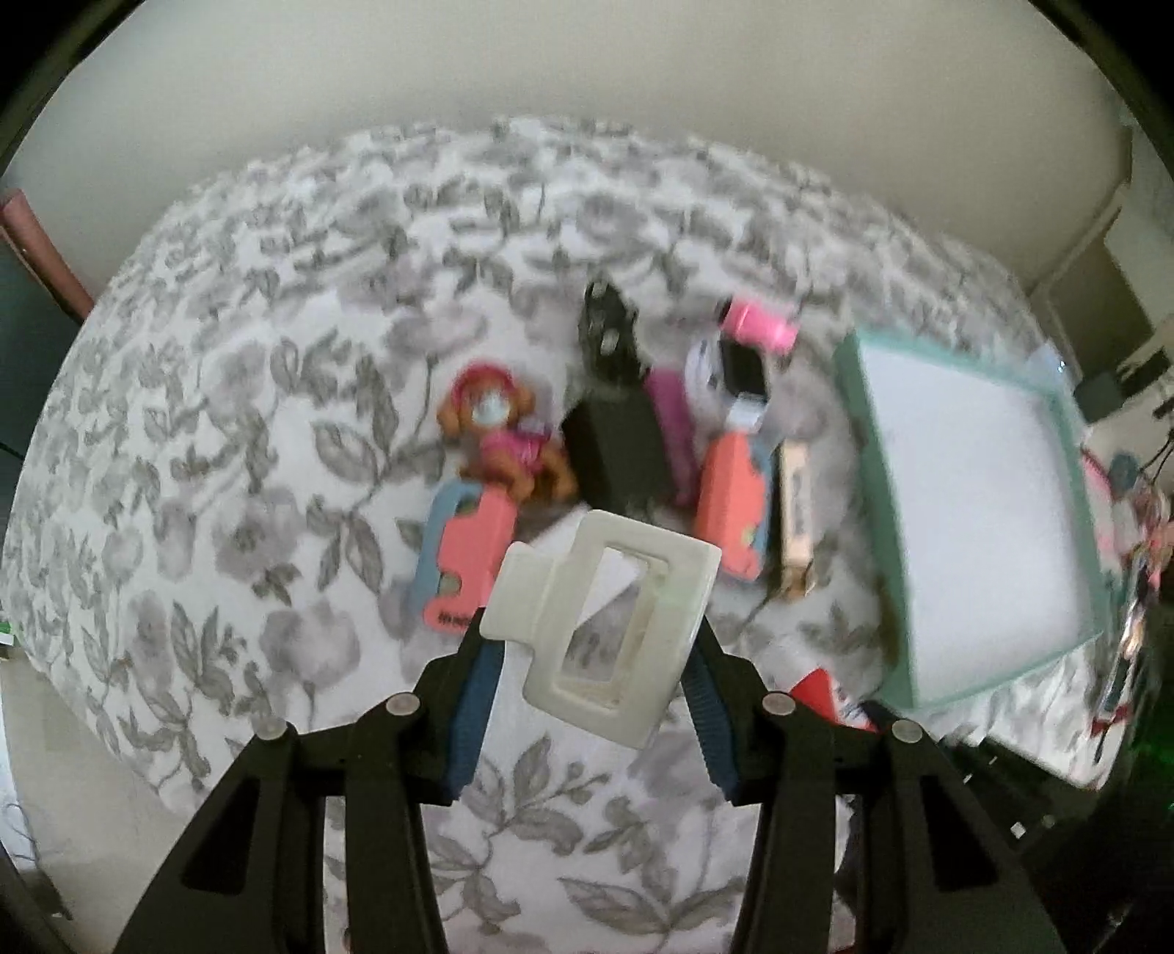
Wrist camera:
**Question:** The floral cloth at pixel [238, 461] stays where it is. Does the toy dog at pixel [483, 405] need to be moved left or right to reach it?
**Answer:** left

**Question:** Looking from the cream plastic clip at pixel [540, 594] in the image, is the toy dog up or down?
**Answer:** up

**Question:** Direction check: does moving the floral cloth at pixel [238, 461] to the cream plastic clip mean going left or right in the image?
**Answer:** right

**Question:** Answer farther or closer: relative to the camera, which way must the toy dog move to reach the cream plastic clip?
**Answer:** closer

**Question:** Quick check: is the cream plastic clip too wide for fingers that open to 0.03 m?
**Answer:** Yes.

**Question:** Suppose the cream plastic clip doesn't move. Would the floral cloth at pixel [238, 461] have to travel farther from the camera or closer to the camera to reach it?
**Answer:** closer

